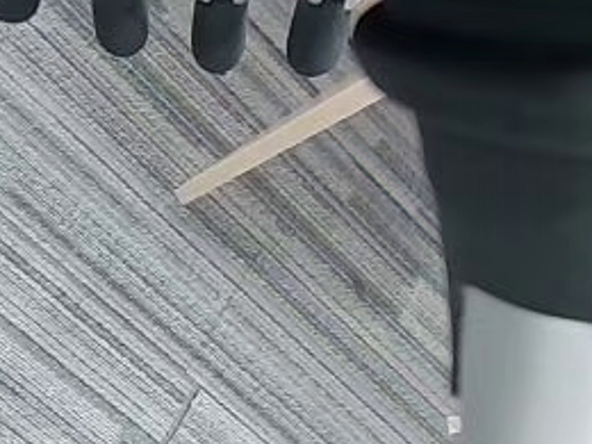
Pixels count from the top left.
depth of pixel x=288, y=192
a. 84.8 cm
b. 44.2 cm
a
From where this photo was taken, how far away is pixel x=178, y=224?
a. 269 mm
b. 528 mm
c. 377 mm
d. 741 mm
d
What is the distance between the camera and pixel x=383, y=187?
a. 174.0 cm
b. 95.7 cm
b
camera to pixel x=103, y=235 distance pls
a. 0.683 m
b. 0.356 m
a
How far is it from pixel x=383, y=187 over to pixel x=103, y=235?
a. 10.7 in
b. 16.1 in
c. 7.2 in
b
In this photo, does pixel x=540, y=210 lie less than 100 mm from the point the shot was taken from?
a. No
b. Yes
b
